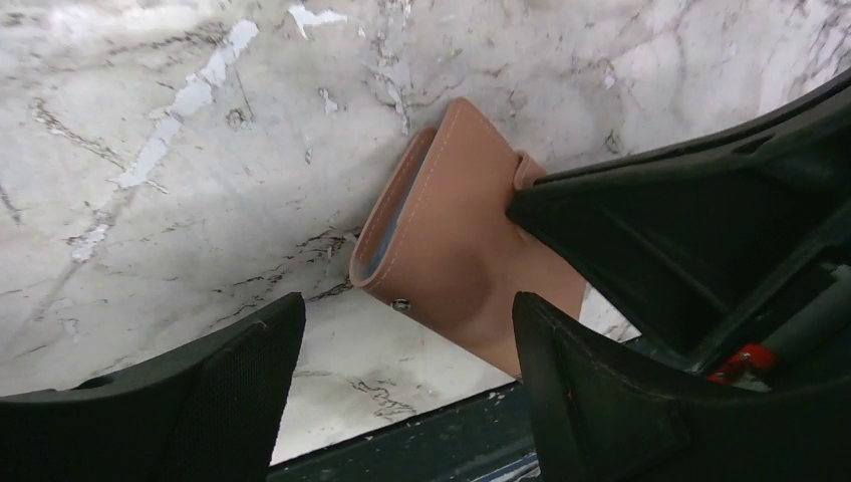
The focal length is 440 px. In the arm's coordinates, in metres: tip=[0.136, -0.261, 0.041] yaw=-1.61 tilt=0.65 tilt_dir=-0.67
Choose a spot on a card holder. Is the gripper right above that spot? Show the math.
Card holder: at (448, 260)
Going straight down, the gripper lands at: (408, 300)
Error right in the image: about 0.017 m
Error up in the image: about 0.010 m
Image right, in the arm's axes = (cos(yaw), sin(yaw)) = (cos(-1.61), sin(-1.61)) = (-0.039, -0.999)
Image up, in the arm's axes = (-sin(yaw), cos(yaw)) = (0.999, -0.039)
Move = error right * image right + error up * image up = 0.017 * (-0.039, -0.999) + 0.010 * (0.999, -0.039) = (0.009, -0.017) m
Target = tip + move = (0.136, -0.261) + (0.009, -0.017) = (0.145, -0.278) m
Length of the move = sqrt(0.009^2 + (-0.017)^2) = 0.019 m
Lined up (within 0.02 m)? 0.019 < 0.02, so yes
